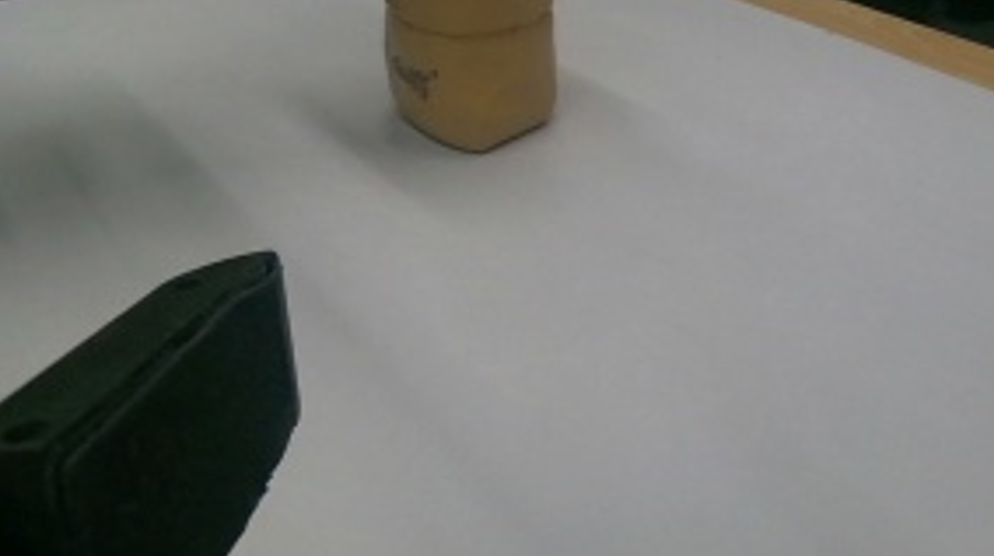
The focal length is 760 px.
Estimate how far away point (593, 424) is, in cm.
23.3
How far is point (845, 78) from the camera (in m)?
0.416
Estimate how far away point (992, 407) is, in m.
0.239
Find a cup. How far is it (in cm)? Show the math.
Position in the image: (467, 12)
Edges: (386, 43), (551, 43)
Apparent size = 551 - 386 = 165 px
Actual size: about 7.4 cm
Distance = focal length * actual size / apparent size = 760 * 7.4 / 165 = 34.1 cm
